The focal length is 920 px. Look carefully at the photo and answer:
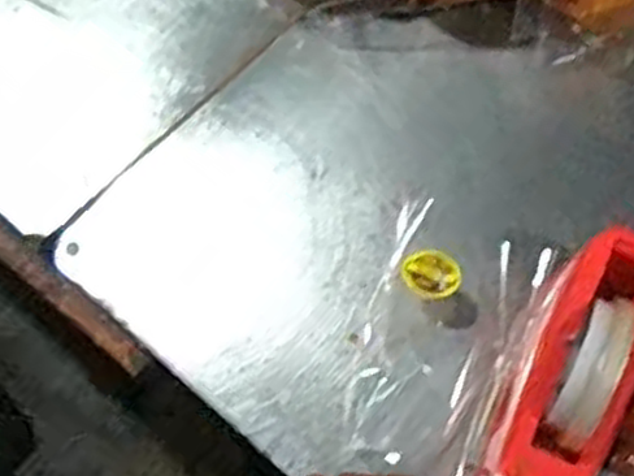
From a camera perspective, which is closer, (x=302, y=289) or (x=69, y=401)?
(x=302, y=289)

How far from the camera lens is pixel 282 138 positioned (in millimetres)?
713

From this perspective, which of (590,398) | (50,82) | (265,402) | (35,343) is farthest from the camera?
(35,343)

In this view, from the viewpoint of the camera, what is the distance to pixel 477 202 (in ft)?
2.219

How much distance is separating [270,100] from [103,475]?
31.34 inches

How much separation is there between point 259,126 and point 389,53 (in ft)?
0.388

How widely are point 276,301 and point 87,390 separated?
2.414 feet

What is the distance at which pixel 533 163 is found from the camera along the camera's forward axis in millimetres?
685

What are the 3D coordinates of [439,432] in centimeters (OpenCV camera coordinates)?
(8.5, 13.2, 63.2)

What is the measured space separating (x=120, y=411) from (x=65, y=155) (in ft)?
2.287

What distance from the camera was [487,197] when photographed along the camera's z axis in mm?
677

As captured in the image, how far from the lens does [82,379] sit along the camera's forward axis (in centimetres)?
132.7

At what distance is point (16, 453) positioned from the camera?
1.315m

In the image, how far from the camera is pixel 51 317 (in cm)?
132.0

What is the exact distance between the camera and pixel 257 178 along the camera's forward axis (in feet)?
2.309

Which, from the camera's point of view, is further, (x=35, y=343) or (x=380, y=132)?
(x=35, y=343)

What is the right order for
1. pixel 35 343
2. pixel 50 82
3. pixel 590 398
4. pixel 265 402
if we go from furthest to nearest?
pixel 35 343 > pixel 50 82 > pixel 265 402 > pixel 590 398

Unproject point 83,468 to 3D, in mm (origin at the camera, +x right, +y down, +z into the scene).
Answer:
(-313, 314, 1340)

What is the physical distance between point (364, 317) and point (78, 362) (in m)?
0.766

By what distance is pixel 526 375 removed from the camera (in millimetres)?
587

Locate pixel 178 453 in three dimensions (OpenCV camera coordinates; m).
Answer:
(-0.189, 0.301, 1.356)

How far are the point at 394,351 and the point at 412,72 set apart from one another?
0.731ft
